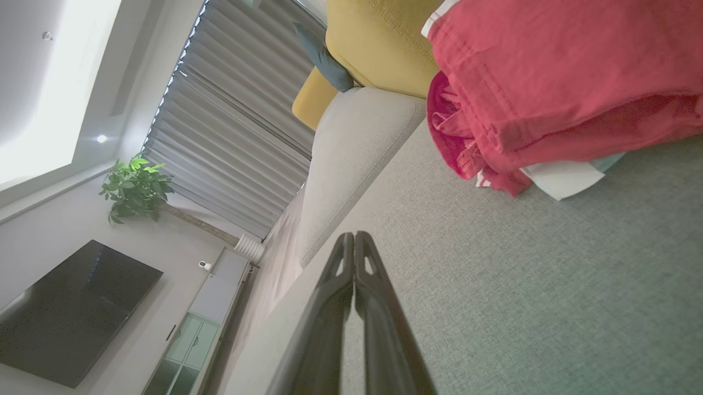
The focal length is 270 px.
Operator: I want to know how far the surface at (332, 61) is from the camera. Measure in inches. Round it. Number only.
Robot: 65
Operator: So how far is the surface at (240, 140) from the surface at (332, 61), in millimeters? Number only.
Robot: 2506
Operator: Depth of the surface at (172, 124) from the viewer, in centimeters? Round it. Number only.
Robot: 358
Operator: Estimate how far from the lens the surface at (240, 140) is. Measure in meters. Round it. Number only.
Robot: 3.72
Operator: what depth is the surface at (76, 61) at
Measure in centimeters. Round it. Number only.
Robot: 224
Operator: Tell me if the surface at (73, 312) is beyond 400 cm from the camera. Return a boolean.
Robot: False
